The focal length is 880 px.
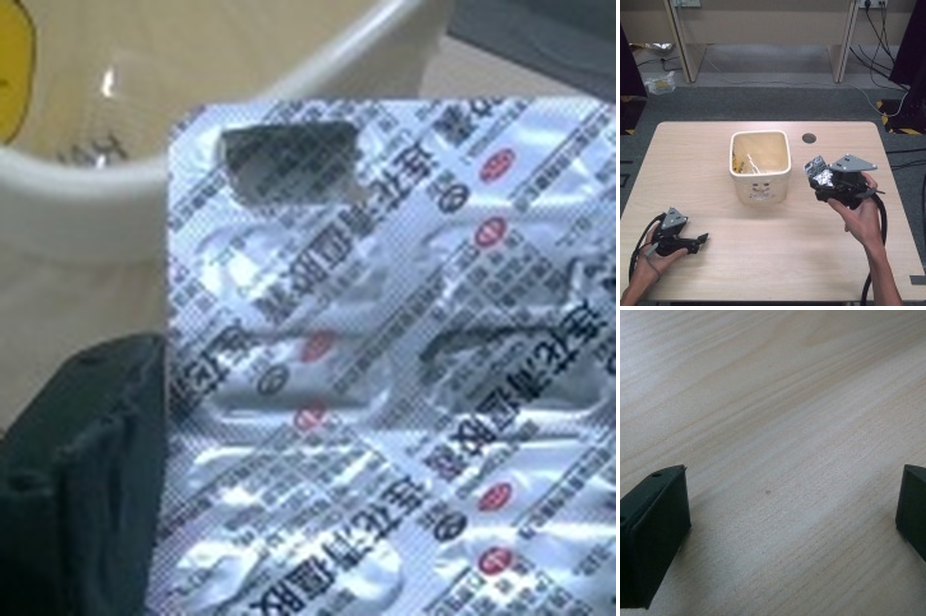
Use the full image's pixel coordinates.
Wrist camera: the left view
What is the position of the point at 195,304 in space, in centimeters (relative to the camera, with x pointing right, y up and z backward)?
(-1.1, 0.0, -9.0)

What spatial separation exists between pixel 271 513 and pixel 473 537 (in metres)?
0.019

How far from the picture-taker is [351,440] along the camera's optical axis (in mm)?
85

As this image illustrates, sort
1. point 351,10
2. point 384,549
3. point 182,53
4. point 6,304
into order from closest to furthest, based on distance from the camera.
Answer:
1. point 384,549
2. point 6,304
3. point 351,10
4. point 182,53

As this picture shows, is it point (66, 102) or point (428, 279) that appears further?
point (66, 102)

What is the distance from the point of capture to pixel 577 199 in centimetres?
8.8

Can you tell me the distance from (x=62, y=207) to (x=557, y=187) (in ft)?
0.316

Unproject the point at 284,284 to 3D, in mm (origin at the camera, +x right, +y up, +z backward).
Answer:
(-2, 2, -89)

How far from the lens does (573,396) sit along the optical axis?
0.087m

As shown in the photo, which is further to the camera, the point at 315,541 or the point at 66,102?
the point at 66,102

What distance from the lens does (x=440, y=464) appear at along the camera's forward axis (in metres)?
0.083

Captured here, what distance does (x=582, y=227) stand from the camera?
3.44 inches

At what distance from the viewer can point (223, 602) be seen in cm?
7.7

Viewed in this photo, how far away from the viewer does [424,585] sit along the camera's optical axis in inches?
2.98

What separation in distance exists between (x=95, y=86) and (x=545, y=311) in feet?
0.950

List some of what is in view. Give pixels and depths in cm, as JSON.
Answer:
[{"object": "silver foil blister pack", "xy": [404, 311], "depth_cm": 8.8}, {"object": "bin", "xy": [42, 219], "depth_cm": 15.8}]

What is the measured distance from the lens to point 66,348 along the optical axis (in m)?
0.184

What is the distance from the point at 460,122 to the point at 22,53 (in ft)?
0.847
